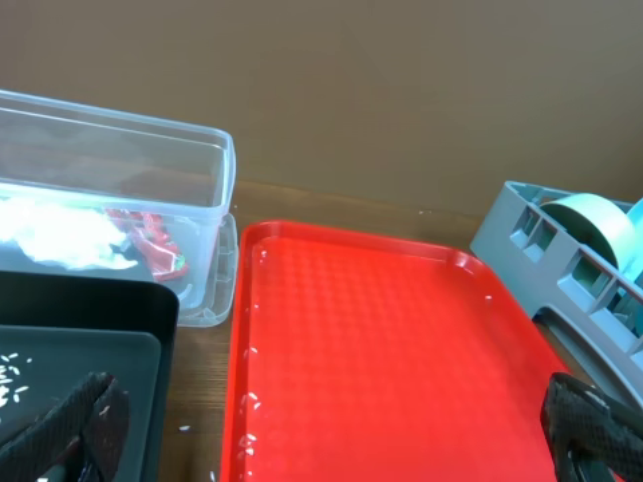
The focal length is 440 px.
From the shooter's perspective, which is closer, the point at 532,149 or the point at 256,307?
the point at 256,307

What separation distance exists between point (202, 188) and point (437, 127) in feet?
1.141

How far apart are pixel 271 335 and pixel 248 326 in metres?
0.020

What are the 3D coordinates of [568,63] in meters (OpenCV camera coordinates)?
(0.350, -0.251, 0.599)

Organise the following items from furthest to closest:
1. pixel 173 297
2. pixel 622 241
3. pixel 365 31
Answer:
pixel 365 31 → pixel 622 241 → pixel 173 297

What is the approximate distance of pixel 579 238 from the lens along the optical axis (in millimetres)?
457

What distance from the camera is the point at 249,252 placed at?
1.467 ft

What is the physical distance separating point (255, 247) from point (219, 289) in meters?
0.095

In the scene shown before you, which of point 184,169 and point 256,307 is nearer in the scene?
point 256,307

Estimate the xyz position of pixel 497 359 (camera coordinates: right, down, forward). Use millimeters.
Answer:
(163, 110, 395)

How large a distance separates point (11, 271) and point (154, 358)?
0.355ft

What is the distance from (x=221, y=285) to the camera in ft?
1.253

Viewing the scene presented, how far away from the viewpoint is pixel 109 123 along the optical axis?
0.417 meters

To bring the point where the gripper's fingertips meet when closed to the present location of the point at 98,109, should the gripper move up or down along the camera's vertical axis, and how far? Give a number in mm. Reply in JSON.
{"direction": "up", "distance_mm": 159}

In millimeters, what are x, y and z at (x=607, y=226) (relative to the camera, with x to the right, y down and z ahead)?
(291, -14, 430)

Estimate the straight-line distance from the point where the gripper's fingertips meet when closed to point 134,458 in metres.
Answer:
0.206

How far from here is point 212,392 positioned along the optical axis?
0.298m

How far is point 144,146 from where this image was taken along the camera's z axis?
430 mm

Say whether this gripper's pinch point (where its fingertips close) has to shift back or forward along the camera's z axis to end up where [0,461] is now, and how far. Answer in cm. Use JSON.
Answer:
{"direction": "back", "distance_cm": 3.2}

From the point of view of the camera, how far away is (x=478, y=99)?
605 millimetres

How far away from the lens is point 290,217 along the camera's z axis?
543 mm

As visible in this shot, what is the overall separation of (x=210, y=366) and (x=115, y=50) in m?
0.386

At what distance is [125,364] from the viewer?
0.299m

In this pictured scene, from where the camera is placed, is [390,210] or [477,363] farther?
[390,210]

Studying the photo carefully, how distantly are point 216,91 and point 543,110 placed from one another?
46.8 cm

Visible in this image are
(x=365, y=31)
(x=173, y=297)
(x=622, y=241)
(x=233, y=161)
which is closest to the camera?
(x=173, y=297)

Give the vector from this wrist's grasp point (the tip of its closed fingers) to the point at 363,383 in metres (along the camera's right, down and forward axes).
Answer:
(0.030, 0.075, 0.237)
